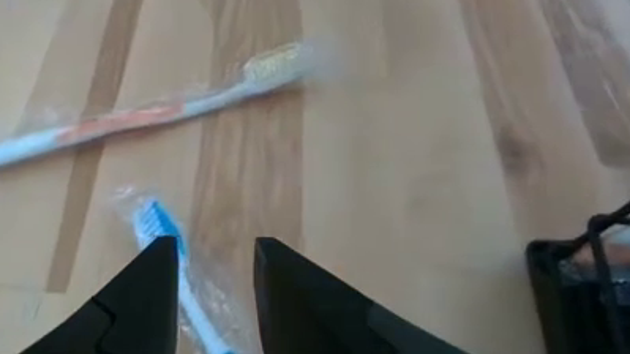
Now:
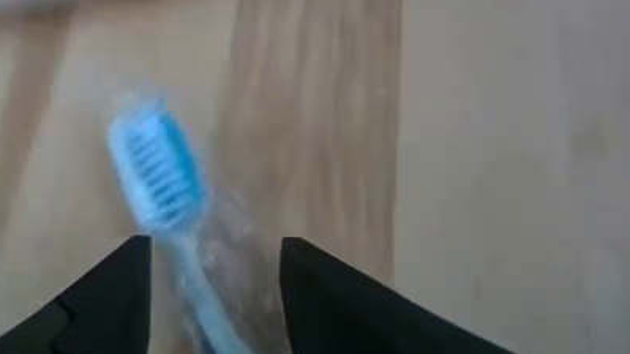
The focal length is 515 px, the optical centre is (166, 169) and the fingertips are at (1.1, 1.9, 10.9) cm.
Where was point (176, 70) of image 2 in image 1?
[166, 179]
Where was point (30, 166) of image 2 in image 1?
[82, 242]
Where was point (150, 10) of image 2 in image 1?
[149, 144]
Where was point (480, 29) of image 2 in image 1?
[351, 142]
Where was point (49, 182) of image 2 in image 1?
[94, 250]
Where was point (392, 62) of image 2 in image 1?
[297, 165]
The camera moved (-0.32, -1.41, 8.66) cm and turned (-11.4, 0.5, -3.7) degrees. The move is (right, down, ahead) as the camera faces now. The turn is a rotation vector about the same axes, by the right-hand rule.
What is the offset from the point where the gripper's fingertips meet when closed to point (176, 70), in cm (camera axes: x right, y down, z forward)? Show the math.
Match in image 1: (166, 179)
Lens distortion: small, but the parallax is too slight for a reliable depth
Depth ~ 13.6 cm
Right of the camera = (x - centre x) * depth / focal length = (176 - 166) * 13.6 / 515 = 0.3 cm
Down from the camera = (y - centre y) * depth / focal length = (70 - 169) * 13.6 / 515 = -2.6 cm
Offset = (right, down, depth) - fingertips = (0.3, -2.6, 13.6) - (1.1, 1.9, 10.9) = (-0.8, -4.5, 2.7) cm
If I closed now, would that point be between the fingertips? no
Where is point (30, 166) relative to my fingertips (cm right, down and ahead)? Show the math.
Match in image 1: (82, 242)
Lens distortion: small
Without the rotation = (82, 242) rotated by (11.4, -0.5, 3.7) degrees = (77, 133)
Shift in x = 77 - 30 = 47 px
Pixels from centre = 77 - 166 = -89 px
Depth = (focal length * move right - pixels from centre * move ahead) / shift = (515 * (-0.32) - (-89) * 8.66) / 47 = (-164.8 - (-770.74)) / 47 = 605.94 / 47 = 12.9 cm
Right of the camera = (x - centre x) * depth / focal length = (30 - 166) * 12.9 / 515 = -3.4 cm
Down from the camera = (y - centre y) * depth / focal length = (166 - 169) * 12.9 / 515 = -0.1 cm
Offset = (right, down, depth) - fingertips = (-3.4, -0.1, 12.9) - (1.1, 1.9, 10.9) = (-4.5, -2.0, 2.0) cm
If I closed now, would that point be between the fingertips? no
